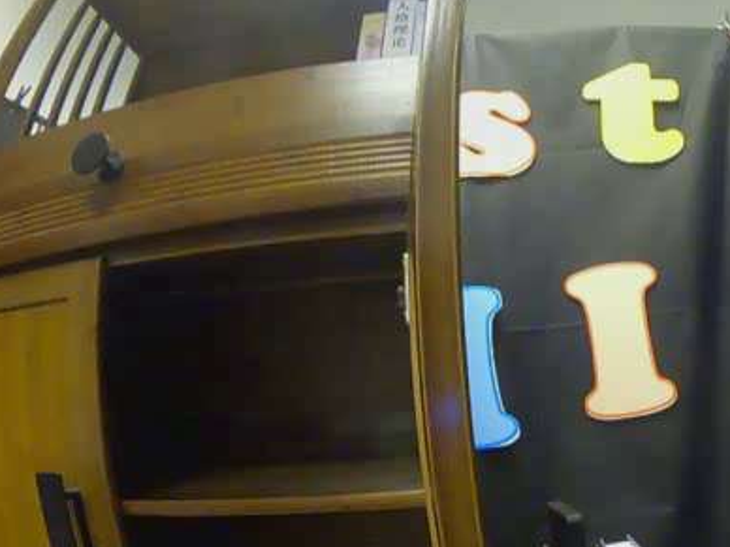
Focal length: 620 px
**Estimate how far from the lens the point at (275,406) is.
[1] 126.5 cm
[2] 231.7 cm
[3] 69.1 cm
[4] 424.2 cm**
3

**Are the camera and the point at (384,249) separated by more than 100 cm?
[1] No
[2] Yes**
1

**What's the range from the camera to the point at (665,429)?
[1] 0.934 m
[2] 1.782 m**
1

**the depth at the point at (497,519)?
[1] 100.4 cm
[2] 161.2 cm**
1

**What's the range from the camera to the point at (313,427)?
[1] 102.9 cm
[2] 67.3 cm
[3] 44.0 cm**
2

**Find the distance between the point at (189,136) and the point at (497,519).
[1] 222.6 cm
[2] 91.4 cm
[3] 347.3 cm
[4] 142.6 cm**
2

